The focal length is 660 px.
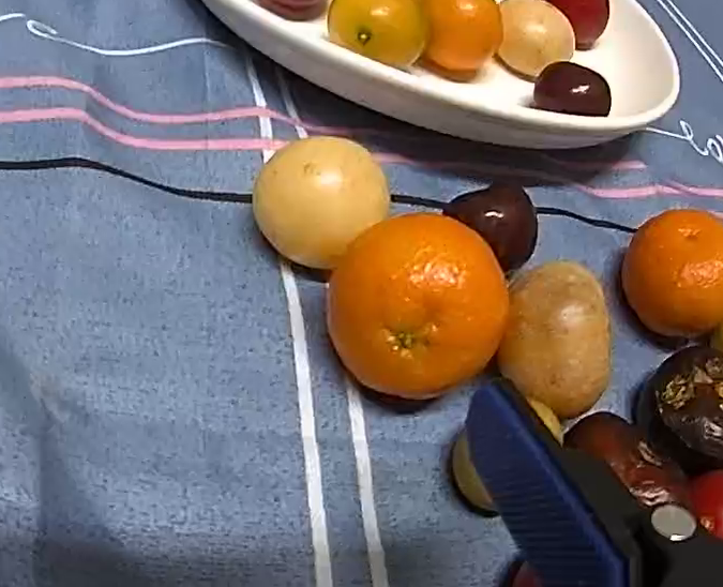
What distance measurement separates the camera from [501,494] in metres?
0.109

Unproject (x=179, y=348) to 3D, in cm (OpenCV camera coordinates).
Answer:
(-4.6, 1.5, 16.4)

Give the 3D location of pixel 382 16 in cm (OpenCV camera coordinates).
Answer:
(1.0, -9.6, 21.7)

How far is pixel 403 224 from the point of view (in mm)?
157

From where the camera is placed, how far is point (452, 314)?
0.495ft

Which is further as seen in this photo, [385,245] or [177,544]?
[385,245]

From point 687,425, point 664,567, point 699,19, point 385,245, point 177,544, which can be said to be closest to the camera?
point 664,567

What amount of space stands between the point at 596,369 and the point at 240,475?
0.302ft

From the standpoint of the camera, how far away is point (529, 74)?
0.277 metres

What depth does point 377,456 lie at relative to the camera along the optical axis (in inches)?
6.50

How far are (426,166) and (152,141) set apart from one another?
96 mm

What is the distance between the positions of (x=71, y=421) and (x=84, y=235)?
58mm

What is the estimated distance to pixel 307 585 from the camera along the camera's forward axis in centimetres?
13.9

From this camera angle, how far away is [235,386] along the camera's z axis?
16.3cm

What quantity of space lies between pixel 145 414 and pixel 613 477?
108mm

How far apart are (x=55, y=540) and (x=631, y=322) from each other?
190mm

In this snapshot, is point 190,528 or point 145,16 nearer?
point 190,528

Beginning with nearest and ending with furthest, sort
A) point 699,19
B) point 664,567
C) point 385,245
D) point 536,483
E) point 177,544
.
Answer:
point 664,567, point 536,483, point 177,544, point 385,245, point 699,19

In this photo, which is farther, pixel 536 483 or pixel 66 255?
pixel 66 255

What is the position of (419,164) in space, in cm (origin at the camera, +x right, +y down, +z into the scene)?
(2.1, -4.5, 23.2)

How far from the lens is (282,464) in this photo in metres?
0.156

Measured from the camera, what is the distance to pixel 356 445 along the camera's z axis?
16.5cm

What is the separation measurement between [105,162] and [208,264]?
0.047 meters
